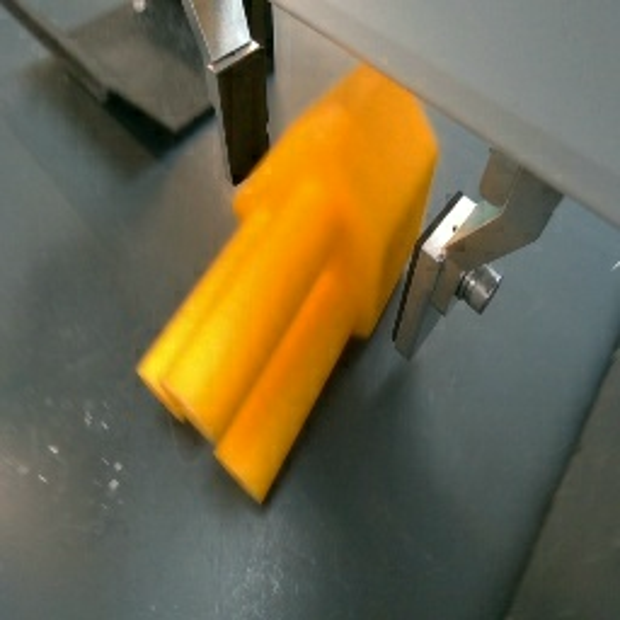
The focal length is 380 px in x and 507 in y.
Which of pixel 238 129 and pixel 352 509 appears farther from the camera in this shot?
pixel 238 129

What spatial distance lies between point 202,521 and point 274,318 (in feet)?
0.19

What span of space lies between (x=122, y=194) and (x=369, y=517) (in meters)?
0.16

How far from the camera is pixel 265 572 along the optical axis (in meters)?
0.11

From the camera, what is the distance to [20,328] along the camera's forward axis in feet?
0.50

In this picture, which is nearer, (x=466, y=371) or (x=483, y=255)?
(x=483, y=255)

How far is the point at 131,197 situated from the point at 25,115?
0.09 m

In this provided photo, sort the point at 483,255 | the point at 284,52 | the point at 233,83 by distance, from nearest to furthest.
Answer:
the point at 483,255 → the point at 233,83 → the point at 284,52

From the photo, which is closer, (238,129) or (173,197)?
(238,129)

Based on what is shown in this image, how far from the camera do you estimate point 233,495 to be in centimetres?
12.4

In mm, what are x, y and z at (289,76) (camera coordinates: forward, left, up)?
(235, 8, 110)

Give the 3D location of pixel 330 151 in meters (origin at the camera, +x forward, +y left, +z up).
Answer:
(0.102, -0.007, 0.032)

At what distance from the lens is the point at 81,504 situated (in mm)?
123

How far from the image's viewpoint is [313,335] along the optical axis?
0.12 m

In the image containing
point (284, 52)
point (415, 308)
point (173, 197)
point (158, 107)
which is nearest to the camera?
point (415, 308)

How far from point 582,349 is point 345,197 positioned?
0.11 metres

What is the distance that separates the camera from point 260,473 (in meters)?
0.11

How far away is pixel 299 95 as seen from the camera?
225mm

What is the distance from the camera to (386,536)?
11.9cm

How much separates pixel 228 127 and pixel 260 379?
7.8 centimetres

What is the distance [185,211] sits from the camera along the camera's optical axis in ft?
0.60

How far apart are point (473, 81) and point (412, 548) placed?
101 mm

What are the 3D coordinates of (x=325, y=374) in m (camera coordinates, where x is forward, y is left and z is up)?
(0.128, -0.008, -0.016)
